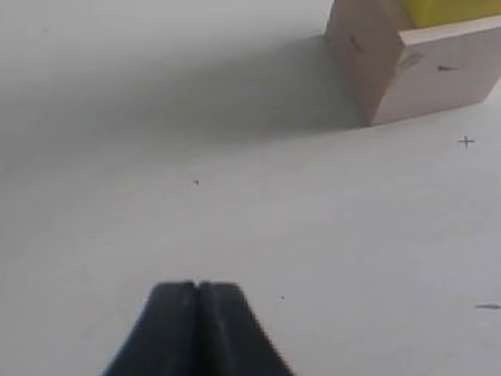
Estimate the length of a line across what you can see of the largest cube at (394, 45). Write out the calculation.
Actual size ~ 10.8 cm
Opposite edges: (328, 23), (496, 79)
Apparent size = sqrt((496 - 328)**2 + (79 - 23)**2) = 177 px
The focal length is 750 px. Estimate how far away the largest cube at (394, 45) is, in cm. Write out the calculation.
Depth = focal length * actual size / apparent size = 750 * 10.8 / 177 = 45.8 cm
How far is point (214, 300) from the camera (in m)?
0.108
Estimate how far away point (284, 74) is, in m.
0.486
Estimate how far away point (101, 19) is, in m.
0.507
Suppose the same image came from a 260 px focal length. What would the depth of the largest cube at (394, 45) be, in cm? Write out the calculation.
Depth = focal length * actual size / apparent size = 260 * 10.8 / 177 = 15.9 cm
